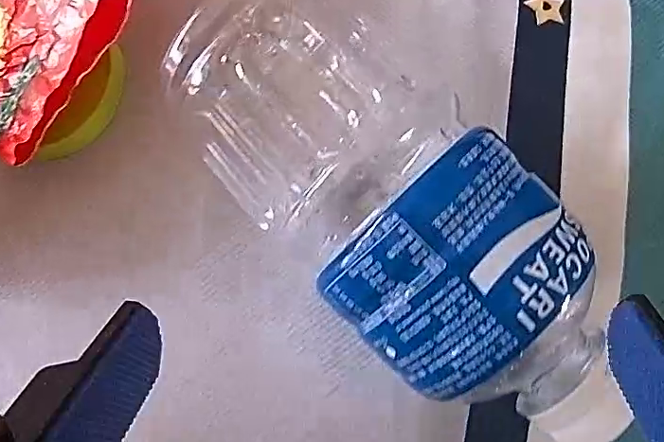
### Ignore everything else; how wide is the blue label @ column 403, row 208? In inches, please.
2.3 in.

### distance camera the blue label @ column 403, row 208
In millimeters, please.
129 mm.

